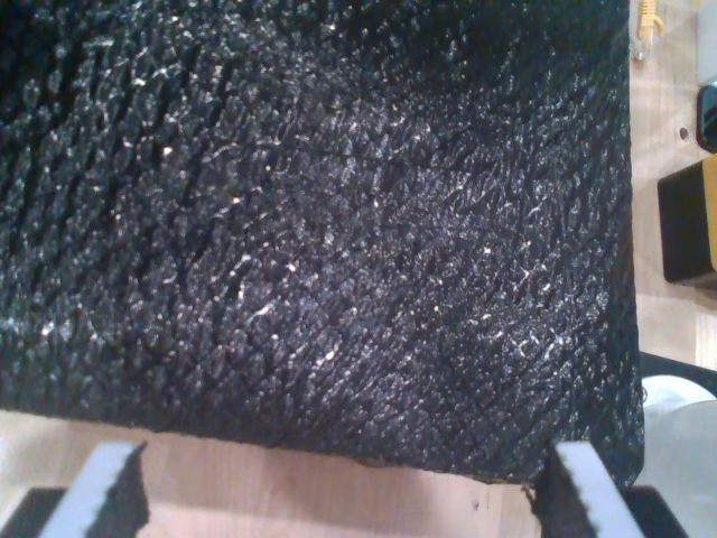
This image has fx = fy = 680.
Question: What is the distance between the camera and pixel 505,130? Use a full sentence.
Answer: The image puts pixel 505,130 at a depth of 29.4 cm.

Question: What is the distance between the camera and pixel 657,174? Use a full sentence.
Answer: The image puts pixel 657,174 at a depth of 43.9 cm.

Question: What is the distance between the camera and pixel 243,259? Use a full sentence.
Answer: The image puts pixel 243,259 at a depth of 23.2 cm.

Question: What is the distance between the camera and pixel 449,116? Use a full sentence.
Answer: The image puts pixel 449,116 at a depth of 28.5 cm.

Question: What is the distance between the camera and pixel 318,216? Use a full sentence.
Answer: The image puts pixel 318,216 at a depth of 24.7 cm.

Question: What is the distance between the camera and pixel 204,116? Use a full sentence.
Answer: The image puts pixel 204,116 at a depth of 24.2 cm.

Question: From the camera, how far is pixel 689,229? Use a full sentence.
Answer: The depth of pixel 689,229 is 40.9 cm.

